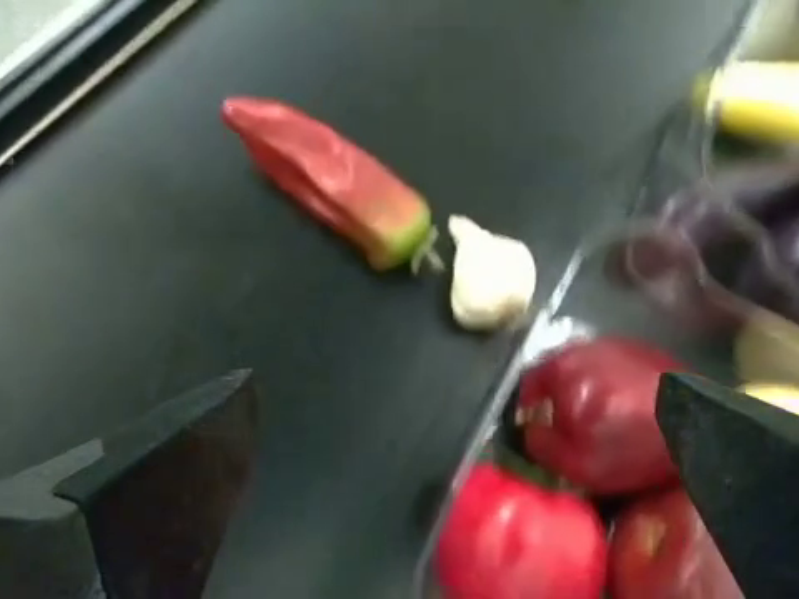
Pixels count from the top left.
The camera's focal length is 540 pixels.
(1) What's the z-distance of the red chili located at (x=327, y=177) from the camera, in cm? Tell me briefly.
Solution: Somewhere near 27.2 cm.
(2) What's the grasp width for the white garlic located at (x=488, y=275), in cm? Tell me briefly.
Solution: It measures about 4.1 cm.
